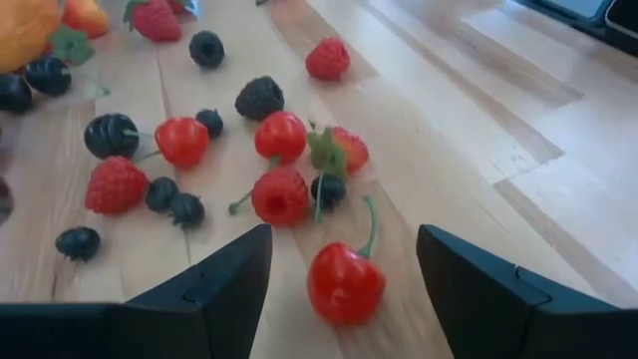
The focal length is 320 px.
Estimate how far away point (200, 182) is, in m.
0.158
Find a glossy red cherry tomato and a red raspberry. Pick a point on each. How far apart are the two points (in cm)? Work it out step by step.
Glossy red cherry tomato: at (180, 134), depth ≈ 15.5 cm
Red raspberry: at (118, 182), depth ≈ 14.1 cm
Difference in the image plane ≈ 3.2 cm
Depth difference = 15.5 - 14.1 = 1.4 cm
Straight-line distance = √(difference in the image plane² + depth difference²) = √(3.2² + 1.4²) = 3.5 cm
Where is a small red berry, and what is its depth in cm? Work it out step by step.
Position in the image: (329, 58)
Opposite edges: (314, 77), (343, 44)
Size in pixels = √((343 - 314)² + (77 - 44)²) = 44 px
Physical size ≈ 2.6 cm
Distance = focal length · physical size / size in pixels = 320 · 2.6 / 44 = 18.9 cm
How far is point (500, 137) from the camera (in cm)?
16.1
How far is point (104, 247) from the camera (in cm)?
13.9
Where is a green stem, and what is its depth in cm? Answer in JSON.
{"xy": [369, 200], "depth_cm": 14.3}
